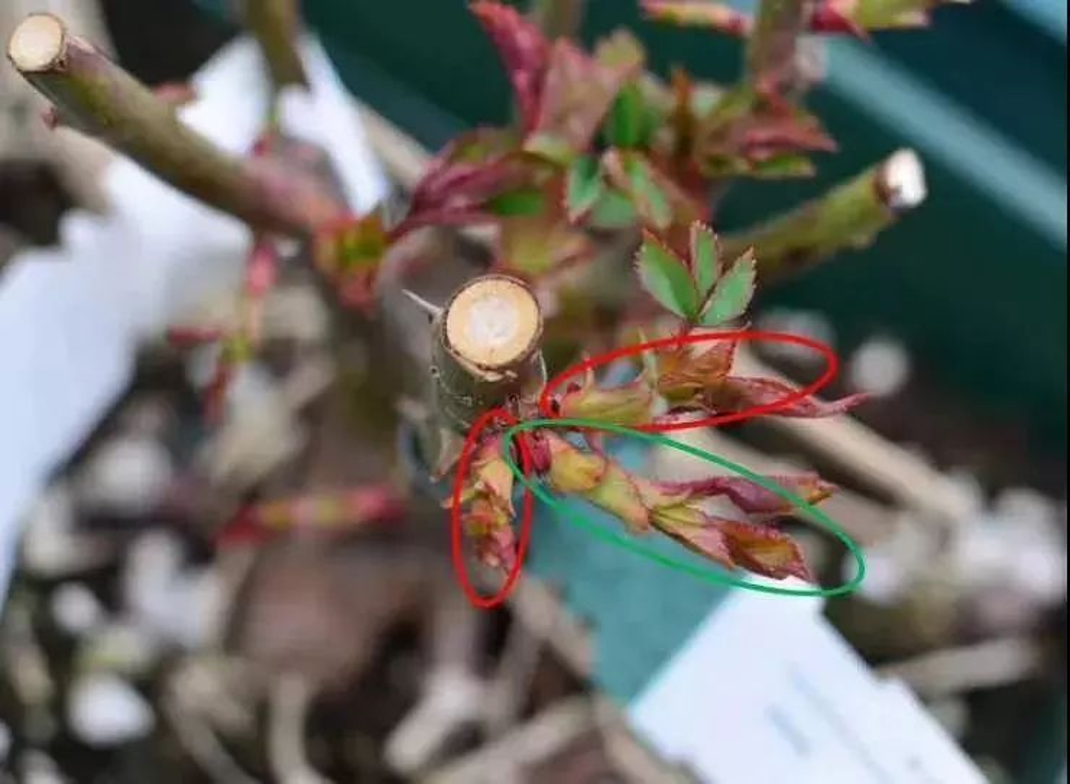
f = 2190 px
(1) At what distance from the camera does the pruned stem cut end at (493,323) appear in inches? Answer in a sentence.
Solution: The estimated depth of the pruned stem cut end at (493,323) from the camera is 8.5 inches.
(2) Out of the point at (756,109) and the bud at (610,404), which one is the farther away? Answer in a sentence.
Solution: Between the point at (756,109) and the bud at (610,404), the more distant from the lens is the point at (756,109).
(3) From this vantage point, how far off is the thick woody stem at (161,133) in inches? Answer in a sentence.
Solution: The camera is separated from the thick woody stem at (161,133) by 10.1 inches.
(4) Is it the young red leaf at (756,492) or the point at (538,99) that's farther from the camera? Answer in a sentence.
Solution: In terms of distance to the camera, between the young red leaf at (756,492) and the point at (538,99) the larger belongs to the point at (538,99).
(5) Find the distance between the point at (392,226) and the camera. (Unit: inches) Answer in a sentence.
Solution: The distance between the lens and the point at (392,226) is 10.9 inches.
